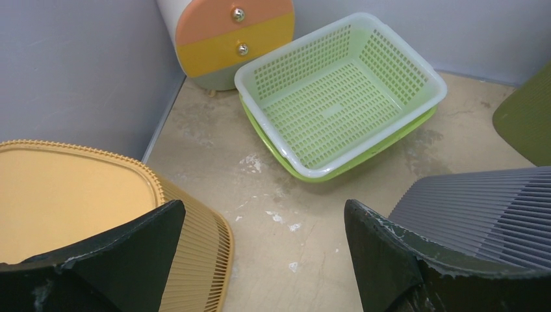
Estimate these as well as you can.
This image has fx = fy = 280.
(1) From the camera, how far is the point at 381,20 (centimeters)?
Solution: 63.0 cm
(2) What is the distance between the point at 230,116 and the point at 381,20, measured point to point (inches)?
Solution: 16.0 in
